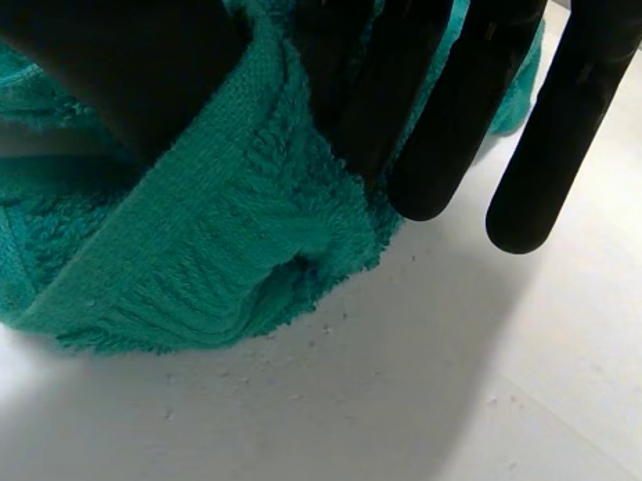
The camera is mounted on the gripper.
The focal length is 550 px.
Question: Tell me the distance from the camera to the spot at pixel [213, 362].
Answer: 14.1cm

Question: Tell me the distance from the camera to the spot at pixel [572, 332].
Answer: 16.9cm

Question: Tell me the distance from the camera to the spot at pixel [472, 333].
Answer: 16.0cm

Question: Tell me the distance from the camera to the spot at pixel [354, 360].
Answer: 14.8cm

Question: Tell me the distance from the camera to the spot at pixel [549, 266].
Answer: 18.5cm

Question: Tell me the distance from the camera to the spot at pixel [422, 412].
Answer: 14.2cm

